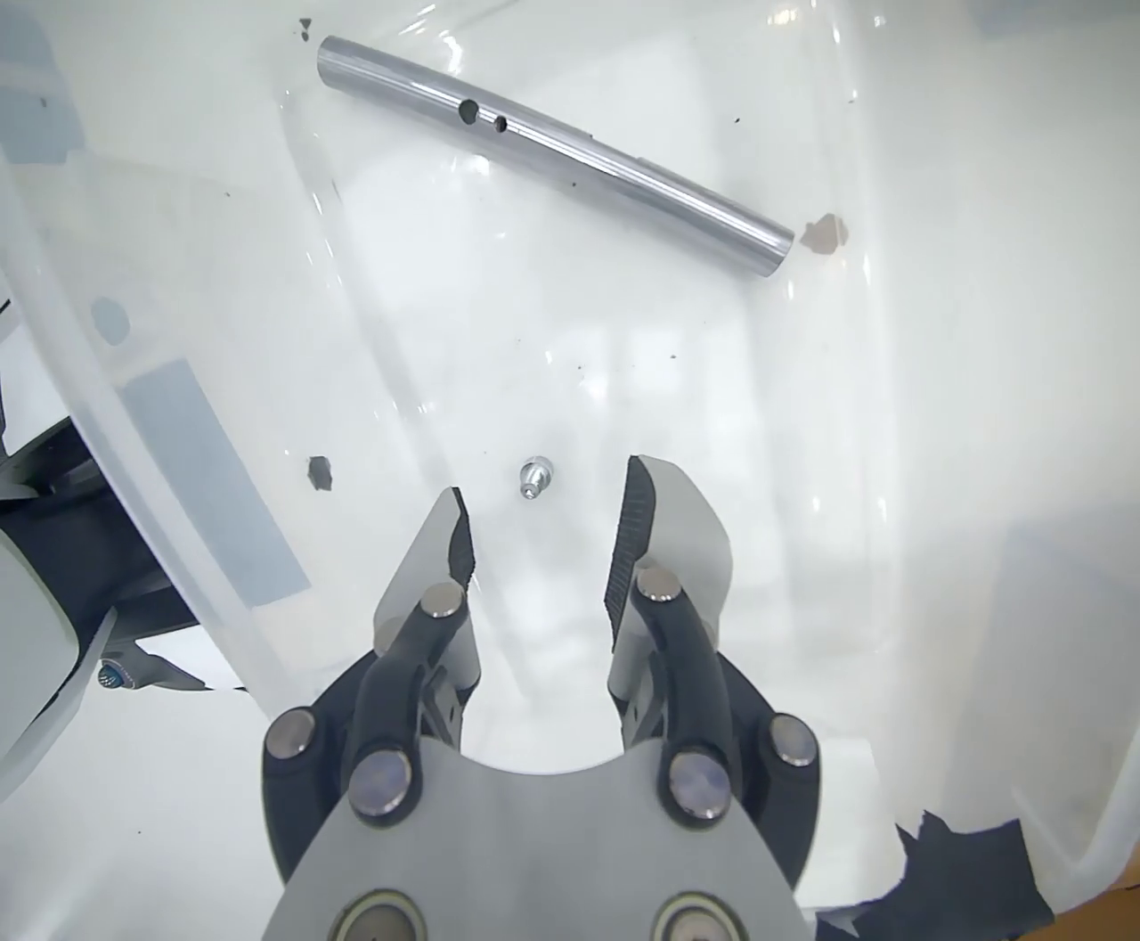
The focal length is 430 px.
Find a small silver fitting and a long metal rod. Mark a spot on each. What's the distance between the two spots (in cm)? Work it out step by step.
Small silver fitting: at (533, 474), depth ≈ 17.5 cm
Long metal rod: at (551, 153), depth ≈ 12.7 cm
Gap in the image plane ≈ 10.0 cm
Depth gap = 17.5 − 12.7 = 4.8 cm
Distance = √(gap in the image plane² + depth gap²) = √(10.0² + 4.8²) = 11.1 cm
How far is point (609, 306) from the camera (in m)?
0.15
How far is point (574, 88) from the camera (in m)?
0.13
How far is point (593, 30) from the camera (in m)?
0.12
